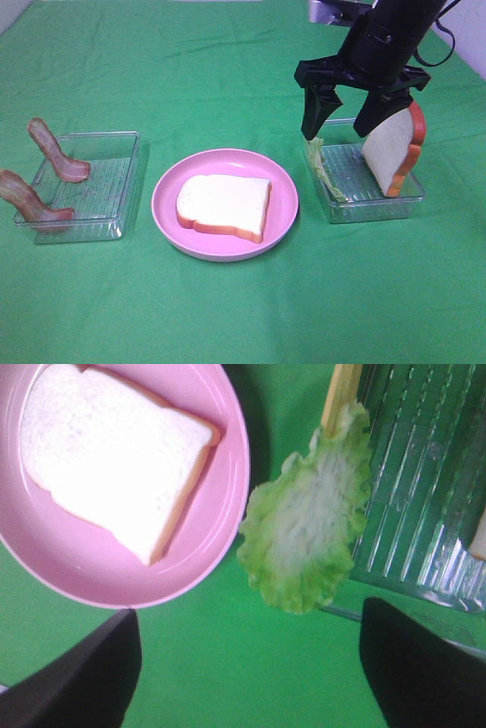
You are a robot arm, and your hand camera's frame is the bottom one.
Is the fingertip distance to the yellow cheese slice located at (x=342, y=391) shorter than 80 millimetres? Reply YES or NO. NO
